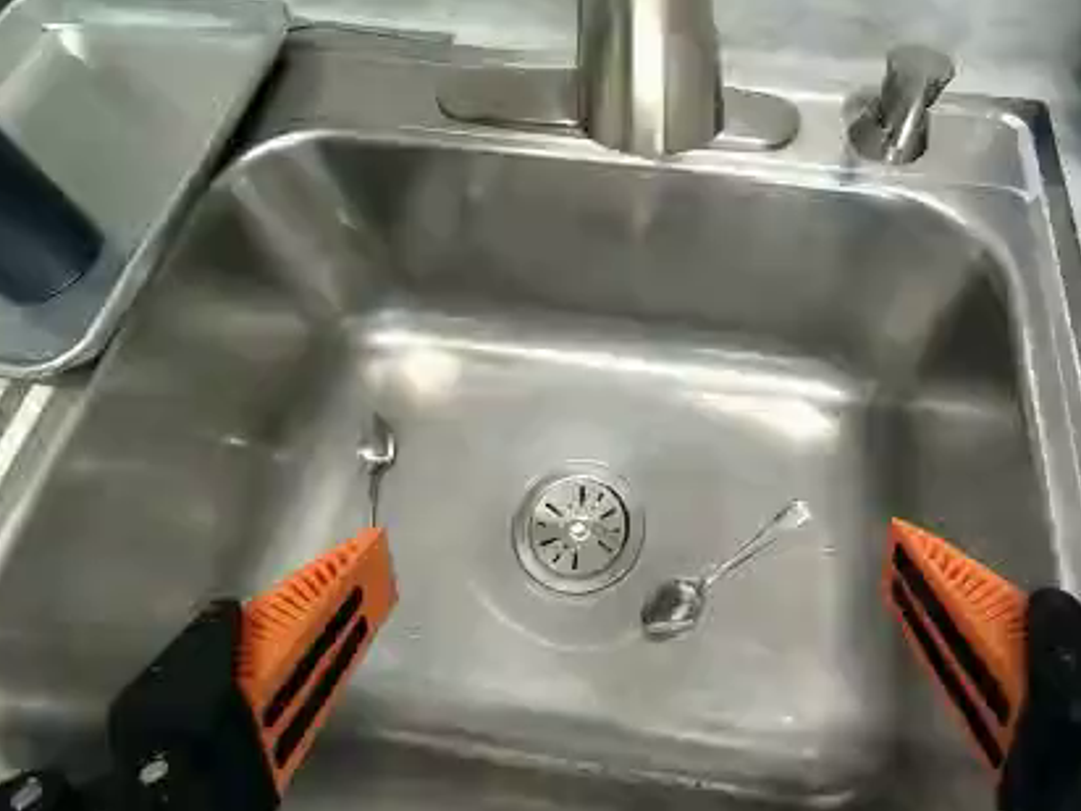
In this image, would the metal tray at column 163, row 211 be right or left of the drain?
left

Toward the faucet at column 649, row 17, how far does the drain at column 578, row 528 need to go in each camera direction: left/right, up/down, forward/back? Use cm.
5.0 centimeters right; 22.8 centimeters up; 33.1 centimeters back

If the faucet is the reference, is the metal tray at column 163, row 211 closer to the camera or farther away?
farther

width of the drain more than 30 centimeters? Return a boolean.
false

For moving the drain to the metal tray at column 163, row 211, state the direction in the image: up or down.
up

